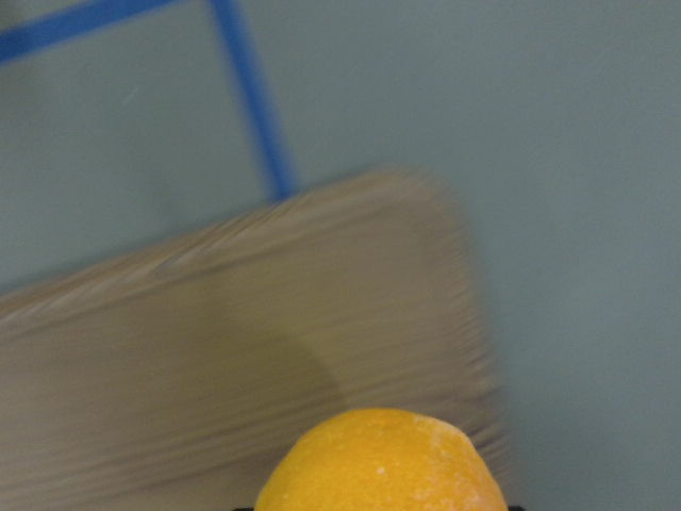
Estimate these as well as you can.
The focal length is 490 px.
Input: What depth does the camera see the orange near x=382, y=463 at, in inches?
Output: roughly 5.1 in
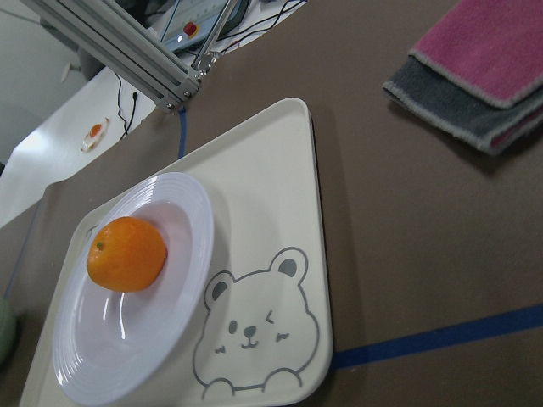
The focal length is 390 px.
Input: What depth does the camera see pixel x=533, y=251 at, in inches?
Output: roughly 8.1 in
